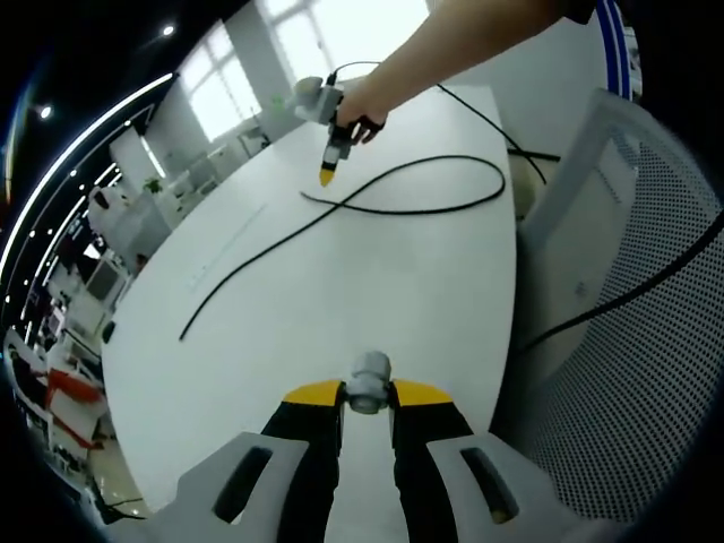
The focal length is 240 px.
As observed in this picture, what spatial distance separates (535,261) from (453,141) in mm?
432

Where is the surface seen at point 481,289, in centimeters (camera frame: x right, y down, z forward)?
(13.5, 1.8, 25.4)

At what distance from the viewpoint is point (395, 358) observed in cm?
23.4

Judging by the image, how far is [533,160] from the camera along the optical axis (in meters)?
1.629

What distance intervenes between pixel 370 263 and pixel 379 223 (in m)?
0.085

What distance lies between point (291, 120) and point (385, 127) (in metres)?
0.973

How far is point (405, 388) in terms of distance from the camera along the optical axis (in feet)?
0.321

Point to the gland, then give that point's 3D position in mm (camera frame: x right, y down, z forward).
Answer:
(370, 379), at (3, 52, 109)

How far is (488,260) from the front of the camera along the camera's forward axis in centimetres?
27.5

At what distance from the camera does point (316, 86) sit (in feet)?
0.878

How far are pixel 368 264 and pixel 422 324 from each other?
120mm

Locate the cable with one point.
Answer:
(279, 243)

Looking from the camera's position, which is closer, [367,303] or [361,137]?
[367,303]

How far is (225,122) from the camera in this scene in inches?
104.88

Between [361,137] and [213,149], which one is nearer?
[361,137]

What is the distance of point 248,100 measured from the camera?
7.499ft

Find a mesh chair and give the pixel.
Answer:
(634, 283)

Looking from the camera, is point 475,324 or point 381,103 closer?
point 475,324

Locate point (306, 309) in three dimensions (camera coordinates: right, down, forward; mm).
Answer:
(-78, 48, 309)

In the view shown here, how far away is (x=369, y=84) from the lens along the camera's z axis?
24.7cm
